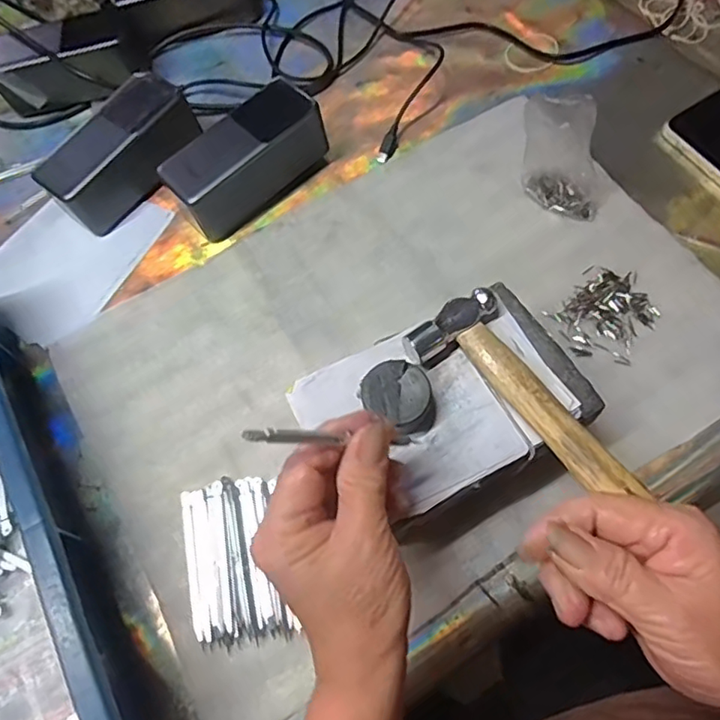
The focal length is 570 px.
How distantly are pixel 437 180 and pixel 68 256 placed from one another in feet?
0.997

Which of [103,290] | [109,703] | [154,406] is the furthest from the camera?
[103,290]

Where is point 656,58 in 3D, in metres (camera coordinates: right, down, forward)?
(0.259, -0.263, 0.500)

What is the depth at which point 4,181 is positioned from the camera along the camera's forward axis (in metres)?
0.499

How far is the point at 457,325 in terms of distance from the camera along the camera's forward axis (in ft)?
1.082

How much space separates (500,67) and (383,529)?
0.448m

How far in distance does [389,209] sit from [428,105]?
0.122m

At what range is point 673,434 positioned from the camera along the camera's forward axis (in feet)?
1.235

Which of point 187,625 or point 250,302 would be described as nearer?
point 187,625

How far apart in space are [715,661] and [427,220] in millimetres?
336

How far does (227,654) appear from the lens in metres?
0.336

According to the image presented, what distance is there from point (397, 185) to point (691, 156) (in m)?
0.234

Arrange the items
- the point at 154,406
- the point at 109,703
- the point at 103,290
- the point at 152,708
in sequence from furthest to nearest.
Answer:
the point at 103,290
the point at 154,406
the point at 152,708
the point at 109,703

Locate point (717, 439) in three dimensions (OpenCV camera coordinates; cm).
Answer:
(23.4, 5.2, 37.4)

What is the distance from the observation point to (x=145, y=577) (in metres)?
0.359

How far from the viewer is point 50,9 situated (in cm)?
55.0

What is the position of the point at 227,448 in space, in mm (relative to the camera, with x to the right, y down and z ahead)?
(-90, 61, 390)

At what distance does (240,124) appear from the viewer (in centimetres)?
43.5

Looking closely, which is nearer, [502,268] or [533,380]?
[533,380]

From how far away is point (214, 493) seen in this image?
14.76 inches

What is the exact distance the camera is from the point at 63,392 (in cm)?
41.1

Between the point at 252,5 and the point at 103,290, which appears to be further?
the point at 252,5

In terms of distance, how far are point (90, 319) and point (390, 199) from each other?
0.821ft
